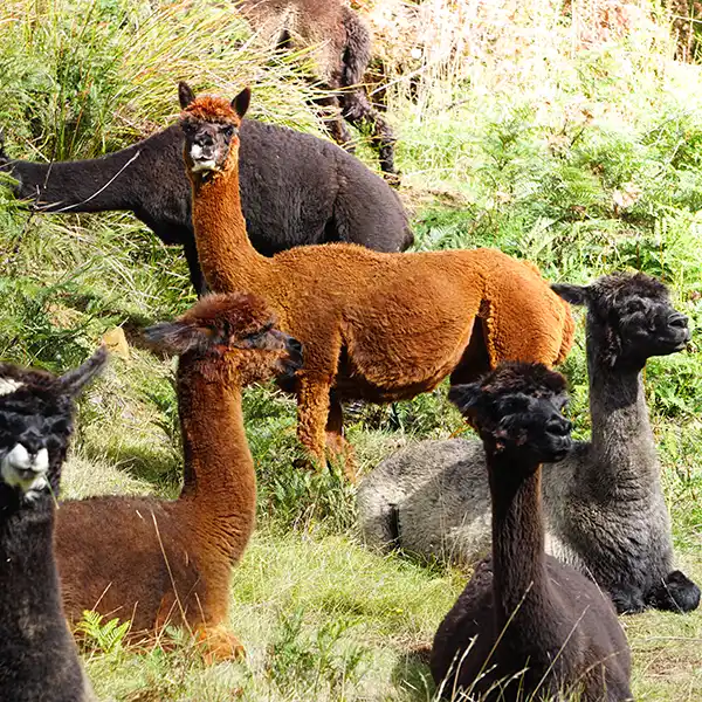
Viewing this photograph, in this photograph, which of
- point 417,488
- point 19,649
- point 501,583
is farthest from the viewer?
point 417,488

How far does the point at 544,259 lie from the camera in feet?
74.4

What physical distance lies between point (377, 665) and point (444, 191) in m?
15.3

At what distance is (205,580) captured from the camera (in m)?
10.9

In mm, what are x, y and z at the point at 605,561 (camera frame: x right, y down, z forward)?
(1353, 1117, 13820)

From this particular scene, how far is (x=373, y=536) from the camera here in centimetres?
1475

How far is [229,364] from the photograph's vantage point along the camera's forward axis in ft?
37.2

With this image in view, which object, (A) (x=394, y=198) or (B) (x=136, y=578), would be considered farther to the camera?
(A) (x=394, y=198)

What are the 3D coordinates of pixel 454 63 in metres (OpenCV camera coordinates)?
(1.22, -3.37, 30.50)

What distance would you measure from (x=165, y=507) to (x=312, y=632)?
985 mm

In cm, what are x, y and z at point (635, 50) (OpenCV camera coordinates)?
(343, -361, 3130)

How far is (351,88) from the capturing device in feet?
85.0

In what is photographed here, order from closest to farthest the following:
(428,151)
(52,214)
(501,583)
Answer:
(501,583)
(52,214)
(428,151)

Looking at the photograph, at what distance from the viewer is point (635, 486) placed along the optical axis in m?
13.9

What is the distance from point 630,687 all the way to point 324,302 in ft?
15.0

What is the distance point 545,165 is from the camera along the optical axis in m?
24.5

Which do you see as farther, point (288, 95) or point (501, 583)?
point (288, 95)

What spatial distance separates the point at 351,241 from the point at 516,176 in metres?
5.70

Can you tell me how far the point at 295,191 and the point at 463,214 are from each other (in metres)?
5.14

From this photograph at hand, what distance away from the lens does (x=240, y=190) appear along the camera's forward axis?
1873cm

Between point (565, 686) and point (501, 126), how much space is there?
15374mm

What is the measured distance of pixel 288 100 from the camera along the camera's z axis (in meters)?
23.9

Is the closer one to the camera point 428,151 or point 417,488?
point 417,488
